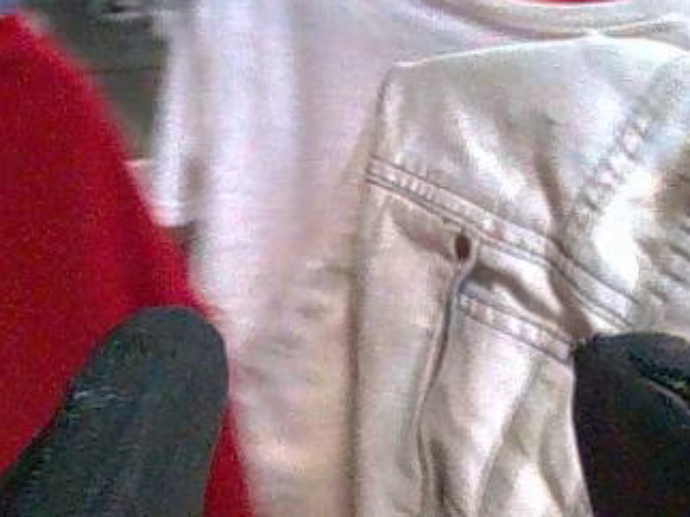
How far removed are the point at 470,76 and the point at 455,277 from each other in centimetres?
7.9

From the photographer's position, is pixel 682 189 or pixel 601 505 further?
pixel 682 189

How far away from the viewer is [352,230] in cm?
40.5

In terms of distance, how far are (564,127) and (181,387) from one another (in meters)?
0.246

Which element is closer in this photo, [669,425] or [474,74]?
[669,425]

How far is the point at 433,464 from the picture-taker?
34.3 cm

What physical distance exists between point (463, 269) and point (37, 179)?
17.1 cm

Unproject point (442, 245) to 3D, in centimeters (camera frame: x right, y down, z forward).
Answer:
(3.8, -0.5, 34.6)

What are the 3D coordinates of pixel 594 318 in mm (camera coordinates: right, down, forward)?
(81, 20, 284)

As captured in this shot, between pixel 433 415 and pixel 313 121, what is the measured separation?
8.36 inches

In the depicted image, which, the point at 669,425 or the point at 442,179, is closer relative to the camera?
the point at 669,425

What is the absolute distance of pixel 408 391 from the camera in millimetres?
365

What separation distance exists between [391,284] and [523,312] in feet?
0.247

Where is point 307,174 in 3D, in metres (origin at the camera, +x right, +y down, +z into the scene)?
(-0.022, -0.049, 0.514)

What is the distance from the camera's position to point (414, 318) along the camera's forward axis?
0.361m

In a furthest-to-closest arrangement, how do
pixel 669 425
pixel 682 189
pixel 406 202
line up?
pixel 406 202, pixel 682 189, pixel 669 425

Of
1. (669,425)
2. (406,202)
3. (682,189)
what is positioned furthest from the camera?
(406,202)

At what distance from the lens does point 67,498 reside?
0.210ft

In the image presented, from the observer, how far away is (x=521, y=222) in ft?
1.027

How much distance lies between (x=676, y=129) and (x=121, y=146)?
0.195 m

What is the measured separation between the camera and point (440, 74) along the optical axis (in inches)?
14.07

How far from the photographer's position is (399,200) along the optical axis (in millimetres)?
367

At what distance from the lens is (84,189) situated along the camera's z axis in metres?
0.339
